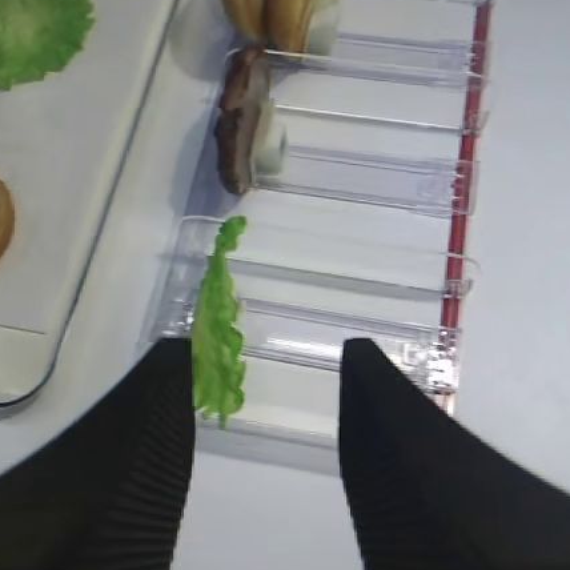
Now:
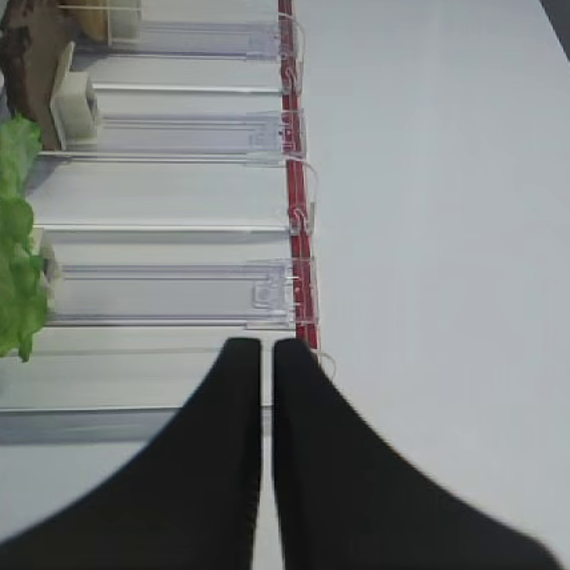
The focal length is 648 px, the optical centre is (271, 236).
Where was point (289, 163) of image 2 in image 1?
[455, 216]
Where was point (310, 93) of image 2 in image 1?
[490, 137]
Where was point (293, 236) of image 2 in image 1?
[446, 299]
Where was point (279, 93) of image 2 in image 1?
[458, 132]
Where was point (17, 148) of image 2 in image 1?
[229, 247]
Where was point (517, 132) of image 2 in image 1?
out of view
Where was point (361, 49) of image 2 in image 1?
[553, 85]
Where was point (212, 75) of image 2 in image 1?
[395, 103]
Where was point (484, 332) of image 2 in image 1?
out of view
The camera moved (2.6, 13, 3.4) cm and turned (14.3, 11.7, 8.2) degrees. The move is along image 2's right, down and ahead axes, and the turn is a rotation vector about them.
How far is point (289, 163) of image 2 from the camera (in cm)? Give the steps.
Match in image 1: (455, 216)
Lens distortion: small
Corrected for the turn = (455, 216) rotated by (-14.3, -11.7, -8.2) degrees = (327, 361)
Parallax in y = 361 - 163 = 198 px
Pixels from centre = 361 - 236 = 125 px
Depth = (focal length * move down - pixels from centre * move ahead) / parallax = (648 * 13 - 125 * 3.4) / 198 = (8424 - 425) / 198 = 7999 / 198 = 40.4 cm
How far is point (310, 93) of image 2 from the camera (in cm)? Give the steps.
Match in image 1: (490, 137)
Lens distortion: small
Corrected for the turn = (490, 137) rotated by (-14.3, -11.7, -8.2) degrees = (345, 281)
Parallax in y = 281 - 93 = 188 px
Pixels from centre = 281 - 236 = 45 px
Depth = (focal length * move down - pixels from centre * move ahead) / parallax = (648 * 13 - 45 * 3.4) / 188 = (8424 - 153) / 188 = 8271 / 188 = 44.0 cm
